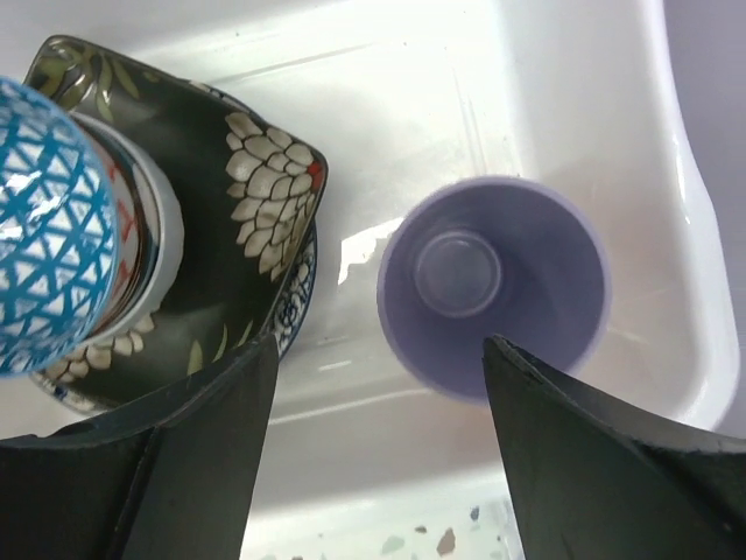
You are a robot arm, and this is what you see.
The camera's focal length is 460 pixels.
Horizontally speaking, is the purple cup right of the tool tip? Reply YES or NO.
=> YES
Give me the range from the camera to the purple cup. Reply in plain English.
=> The scene depth at the purple cup is 11.6 inches.
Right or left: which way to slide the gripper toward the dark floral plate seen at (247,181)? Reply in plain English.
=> To reach the dark floral plate seen at (247,181), the hand has to go left.
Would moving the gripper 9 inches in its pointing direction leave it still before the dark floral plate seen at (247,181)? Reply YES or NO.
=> NO
